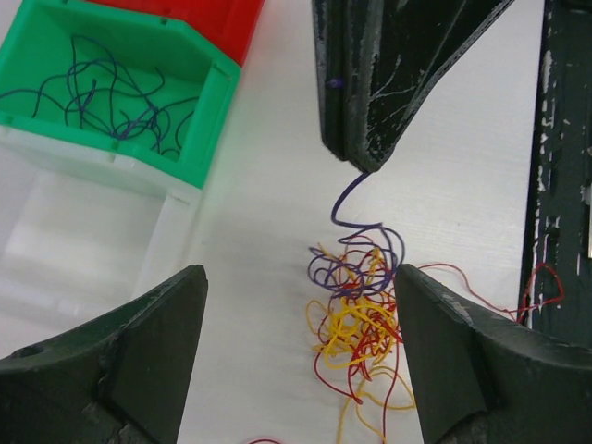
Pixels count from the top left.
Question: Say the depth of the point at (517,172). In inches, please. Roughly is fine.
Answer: Estimated at 14 inches.

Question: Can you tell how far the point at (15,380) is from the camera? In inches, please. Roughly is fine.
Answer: Maybe 2 inches.

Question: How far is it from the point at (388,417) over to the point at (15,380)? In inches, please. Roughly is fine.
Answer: roughly 13 inches

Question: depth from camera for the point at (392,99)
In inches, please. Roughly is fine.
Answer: About 4 inches from the camera.

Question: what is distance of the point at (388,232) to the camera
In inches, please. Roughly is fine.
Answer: I'd estimate 14 inches.

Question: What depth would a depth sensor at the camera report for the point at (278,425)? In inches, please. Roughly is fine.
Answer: Maybe 13 inches.

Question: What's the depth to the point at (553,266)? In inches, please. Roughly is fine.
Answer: Approximately 14 inches.

